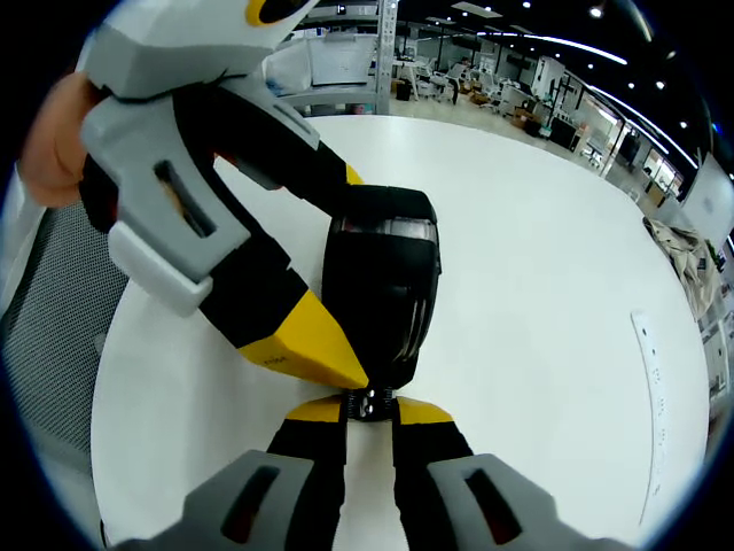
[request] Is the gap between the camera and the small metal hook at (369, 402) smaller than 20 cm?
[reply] yep
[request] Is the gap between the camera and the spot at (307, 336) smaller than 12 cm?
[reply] yep
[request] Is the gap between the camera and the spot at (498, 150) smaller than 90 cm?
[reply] yep
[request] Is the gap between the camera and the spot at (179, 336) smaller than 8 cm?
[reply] nope
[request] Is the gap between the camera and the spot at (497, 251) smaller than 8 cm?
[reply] nope
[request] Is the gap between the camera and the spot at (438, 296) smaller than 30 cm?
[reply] yep
